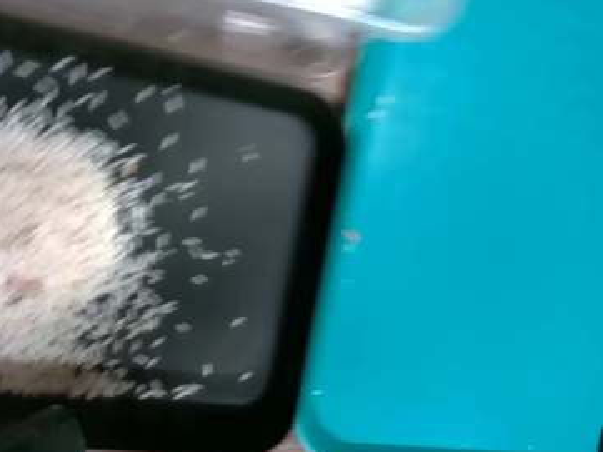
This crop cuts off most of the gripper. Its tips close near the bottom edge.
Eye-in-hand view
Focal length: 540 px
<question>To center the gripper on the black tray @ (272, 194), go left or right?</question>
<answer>left</answer>
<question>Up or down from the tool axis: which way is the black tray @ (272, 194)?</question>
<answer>down</answer>
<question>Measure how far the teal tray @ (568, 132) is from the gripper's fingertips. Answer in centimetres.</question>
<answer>approximately 30.3cm</answer>
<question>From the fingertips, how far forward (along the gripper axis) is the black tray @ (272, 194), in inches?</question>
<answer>approximately 8.2in</answer>
